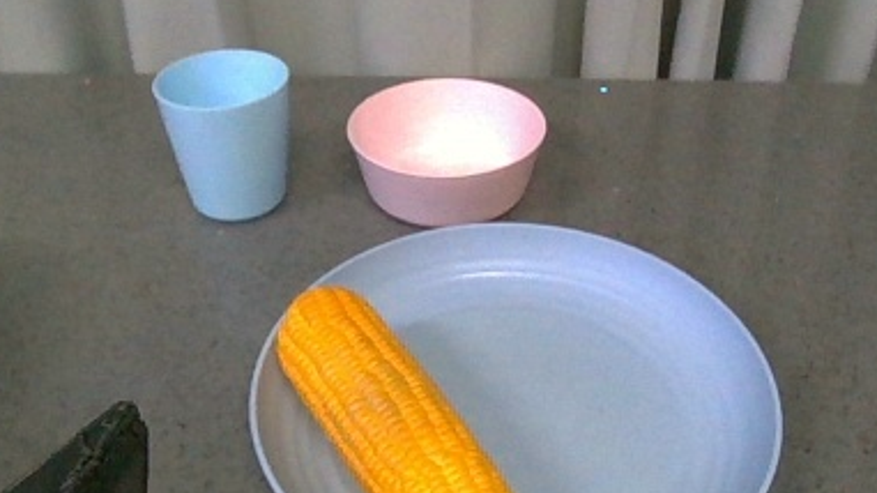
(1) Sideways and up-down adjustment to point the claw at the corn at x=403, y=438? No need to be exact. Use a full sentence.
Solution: Along its own axes, the gripper should go toward the corn at x=403, y=438 by 2 cm left and 17 cm down.
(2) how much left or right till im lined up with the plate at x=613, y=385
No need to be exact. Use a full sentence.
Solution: The sideways correction needed to align the end effector with the plate at x=613, y=385 is 7 cm right.
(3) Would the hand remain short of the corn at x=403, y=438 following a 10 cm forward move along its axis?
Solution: yes
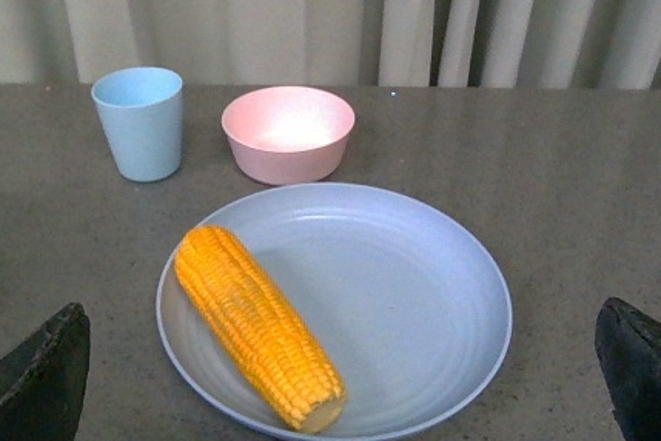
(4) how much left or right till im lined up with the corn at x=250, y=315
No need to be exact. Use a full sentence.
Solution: The sideways correction needed to align the end effector with the corn at x=250, y=315 is 3 cm left.
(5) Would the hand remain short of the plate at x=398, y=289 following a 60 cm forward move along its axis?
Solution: no
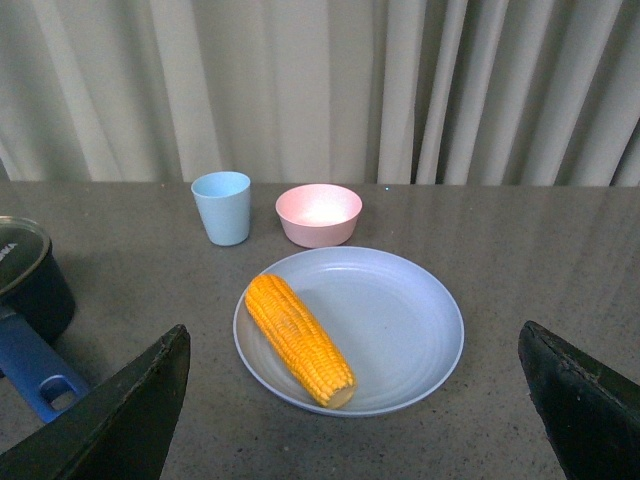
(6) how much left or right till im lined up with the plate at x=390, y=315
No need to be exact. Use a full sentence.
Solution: The sideways correction needed to align the end effector with the plate at x=390, y=315 is 7 cm right.
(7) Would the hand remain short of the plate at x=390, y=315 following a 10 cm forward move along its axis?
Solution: yes
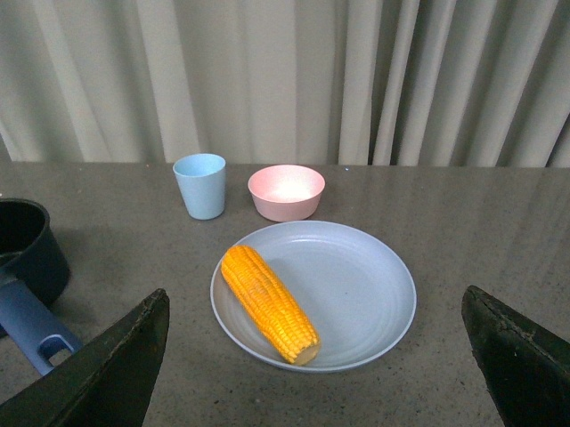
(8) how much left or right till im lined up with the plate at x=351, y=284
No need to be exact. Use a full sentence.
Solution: The sideways correction needed to align the end effector with the plate at x=351, y=284 is 7 cm right.
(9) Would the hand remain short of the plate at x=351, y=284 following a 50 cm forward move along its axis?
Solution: no
